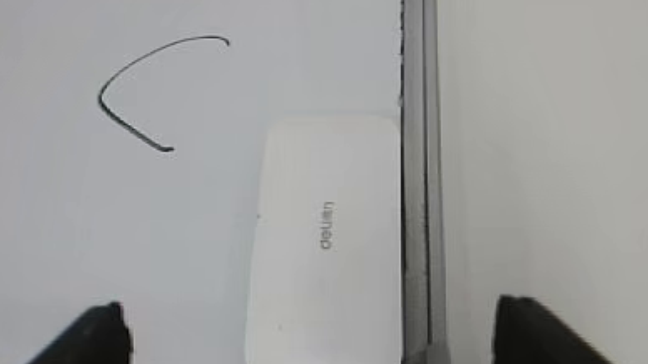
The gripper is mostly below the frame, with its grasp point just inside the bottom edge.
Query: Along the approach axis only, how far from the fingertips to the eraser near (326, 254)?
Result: approx. 8.4 in
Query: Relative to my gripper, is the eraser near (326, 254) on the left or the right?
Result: right
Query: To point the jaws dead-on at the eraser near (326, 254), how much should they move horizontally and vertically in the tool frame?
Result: 0.5 in to the right, 4.1 in down
